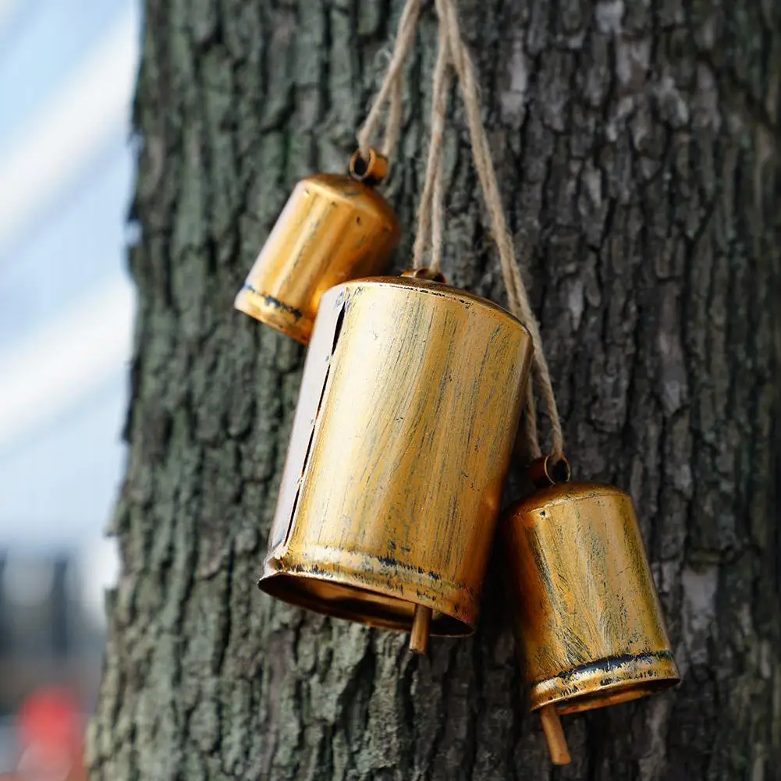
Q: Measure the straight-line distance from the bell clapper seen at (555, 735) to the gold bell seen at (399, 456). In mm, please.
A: approximately 125 mm
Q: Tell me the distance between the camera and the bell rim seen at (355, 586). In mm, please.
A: approximately 550 mm
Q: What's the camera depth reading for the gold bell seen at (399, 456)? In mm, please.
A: approximately 547 mm
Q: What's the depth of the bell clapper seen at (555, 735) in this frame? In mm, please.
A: approximately 574 mm
